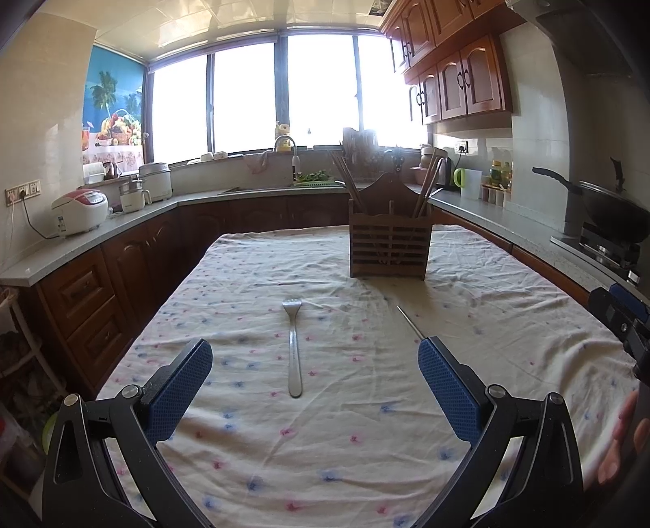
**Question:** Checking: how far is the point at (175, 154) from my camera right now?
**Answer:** Looks like 194.1 cm.

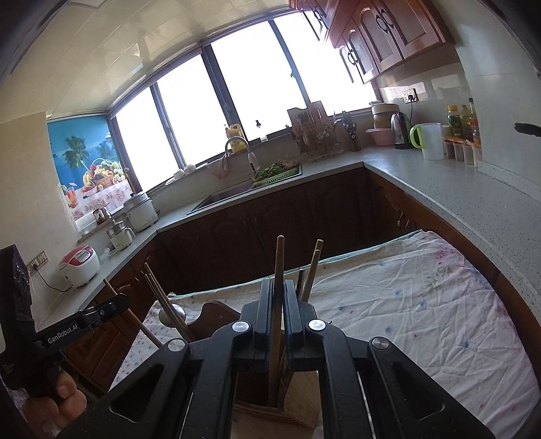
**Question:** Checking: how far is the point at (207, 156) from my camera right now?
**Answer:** Looks like 182.9 cm.

